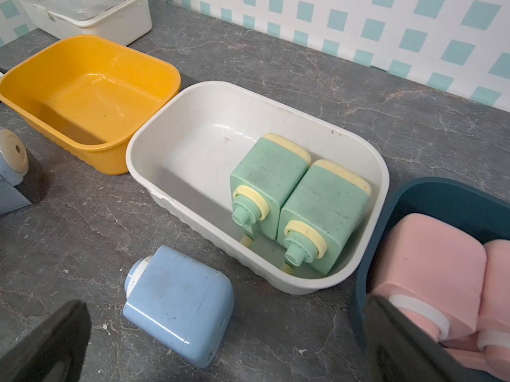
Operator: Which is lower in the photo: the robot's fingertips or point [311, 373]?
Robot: Point [311, 373].
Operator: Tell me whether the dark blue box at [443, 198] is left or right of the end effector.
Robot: Right.
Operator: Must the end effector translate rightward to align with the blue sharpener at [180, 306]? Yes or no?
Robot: No.
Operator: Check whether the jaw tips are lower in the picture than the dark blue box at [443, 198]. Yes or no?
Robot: Yes.
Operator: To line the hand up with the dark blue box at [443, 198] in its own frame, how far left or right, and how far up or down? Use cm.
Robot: Right 20.2 cm, then down 5.3 cm.
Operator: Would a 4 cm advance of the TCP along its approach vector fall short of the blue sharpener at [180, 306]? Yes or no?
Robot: Yes.
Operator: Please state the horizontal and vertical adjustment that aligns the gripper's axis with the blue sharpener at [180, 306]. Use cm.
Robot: Left 3.0 cm, then down 7.7 cm.
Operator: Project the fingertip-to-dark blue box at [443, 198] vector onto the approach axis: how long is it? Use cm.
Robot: ~15.5 cm.
